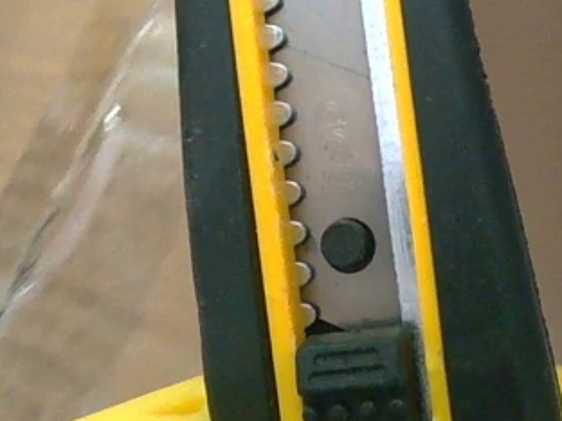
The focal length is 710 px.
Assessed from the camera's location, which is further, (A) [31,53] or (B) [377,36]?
(A) [31,53]

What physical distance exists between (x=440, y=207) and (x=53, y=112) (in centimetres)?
11.7

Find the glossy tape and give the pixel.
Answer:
(101,173)

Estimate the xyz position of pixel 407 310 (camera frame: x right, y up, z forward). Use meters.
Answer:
(0.013, -0.010, 0.073)

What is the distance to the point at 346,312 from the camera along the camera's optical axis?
7.5 centimetres

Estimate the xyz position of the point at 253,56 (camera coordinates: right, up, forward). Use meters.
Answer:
(-0.003, 0.016, 0.073)

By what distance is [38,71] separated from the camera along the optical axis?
16.8cm

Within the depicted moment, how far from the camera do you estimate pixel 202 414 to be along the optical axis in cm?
8.3

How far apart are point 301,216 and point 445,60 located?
0.023 meters

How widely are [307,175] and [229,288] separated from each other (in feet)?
0.047

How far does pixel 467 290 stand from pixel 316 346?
16 mm

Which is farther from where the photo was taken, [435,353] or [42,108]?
[42,108]

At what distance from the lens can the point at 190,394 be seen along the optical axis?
0.087 m

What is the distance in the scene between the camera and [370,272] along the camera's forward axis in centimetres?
7.4

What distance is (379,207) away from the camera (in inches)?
2.90

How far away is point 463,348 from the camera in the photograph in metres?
0.065

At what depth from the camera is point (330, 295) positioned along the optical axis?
0.076 meters
